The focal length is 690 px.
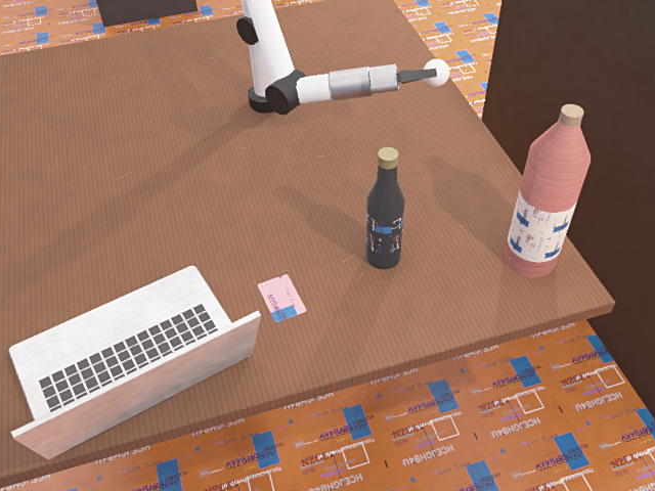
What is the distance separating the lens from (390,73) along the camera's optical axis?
1083mm

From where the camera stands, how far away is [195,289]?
1.13 meters

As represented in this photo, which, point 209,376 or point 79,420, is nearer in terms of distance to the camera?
point 79,420

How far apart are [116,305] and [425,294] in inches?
19.75

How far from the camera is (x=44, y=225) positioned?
4.133 ft

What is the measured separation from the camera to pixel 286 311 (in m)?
1.11

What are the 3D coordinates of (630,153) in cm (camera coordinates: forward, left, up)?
(154.8, -69.0, 20.8)

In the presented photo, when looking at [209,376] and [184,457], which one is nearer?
[209,376]

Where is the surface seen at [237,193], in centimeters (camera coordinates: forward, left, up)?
(130.2, 16.9, 9.7)

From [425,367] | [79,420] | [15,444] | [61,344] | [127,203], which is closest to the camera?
[79,420]

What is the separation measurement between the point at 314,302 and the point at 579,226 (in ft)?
3.29

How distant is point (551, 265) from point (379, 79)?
0.42 metres

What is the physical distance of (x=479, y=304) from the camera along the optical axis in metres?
1.11

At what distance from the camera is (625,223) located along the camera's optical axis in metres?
1.63

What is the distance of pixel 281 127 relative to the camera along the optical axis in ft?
4.70

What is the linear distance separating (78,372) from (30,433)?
0.803ft

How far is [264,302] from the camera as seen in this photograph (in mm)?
1128
